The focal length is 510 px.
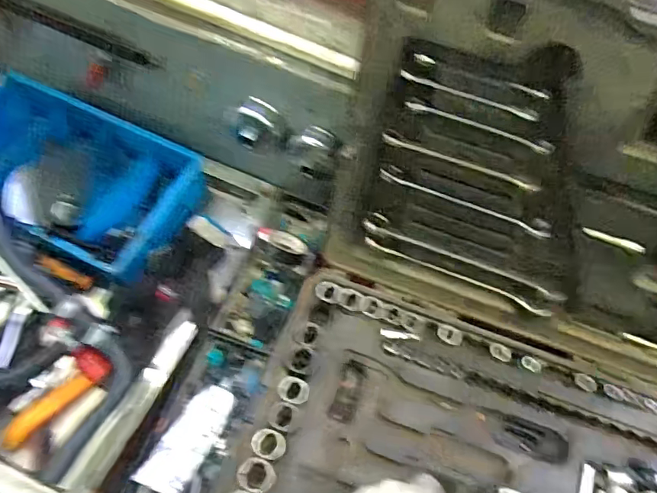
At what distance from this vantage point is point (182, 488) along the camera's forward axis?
49.7cm

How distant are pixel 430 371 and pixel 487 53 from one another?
0.340m

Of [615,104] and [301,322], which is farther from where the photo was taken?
[301,322]

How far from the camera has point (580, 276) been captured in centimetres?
52.2

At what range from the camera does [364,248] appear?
597 millimetres

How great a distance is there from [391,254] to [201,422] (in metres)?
0.279

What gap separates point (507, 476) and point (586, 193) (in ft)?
0.995

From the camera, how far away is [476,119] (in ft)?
1.555

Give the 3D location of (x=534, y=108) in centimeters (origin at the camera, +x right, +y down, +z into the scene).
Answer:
(18.1, -11.9, 44.5)

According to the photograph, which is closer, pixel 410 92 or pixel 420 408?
pixel 410 92

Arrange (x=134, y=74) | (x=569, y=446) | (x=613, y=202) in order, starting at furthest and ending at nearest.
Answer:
(x=134, y=74)
(x=569, y=446)
(x=613, y=202)

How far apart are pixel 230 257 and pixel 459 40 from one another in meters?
0.405

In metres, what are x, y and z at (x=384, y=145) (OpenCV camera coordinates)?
(0.059, -0.101, 0.520)

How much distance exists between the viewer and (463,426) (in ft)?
1.812

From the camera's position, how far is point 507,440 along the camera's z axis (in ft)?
1.793

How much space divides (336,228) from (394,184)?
0.092 meters

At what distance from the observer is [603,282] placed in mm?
518

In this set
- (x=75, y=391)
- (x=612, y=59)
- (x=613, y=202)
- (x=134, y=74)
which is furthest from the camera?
(x=134, y=74)

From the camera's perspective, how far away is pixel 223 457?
52.5cm

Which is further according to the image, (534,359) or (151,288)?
(151,288)

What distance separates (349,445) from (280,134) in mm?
383

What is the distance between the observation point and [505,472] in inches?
20.86

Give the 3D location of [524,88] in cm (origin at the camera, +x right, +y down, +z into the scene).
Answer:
(17.0, -13.5, 43.9)
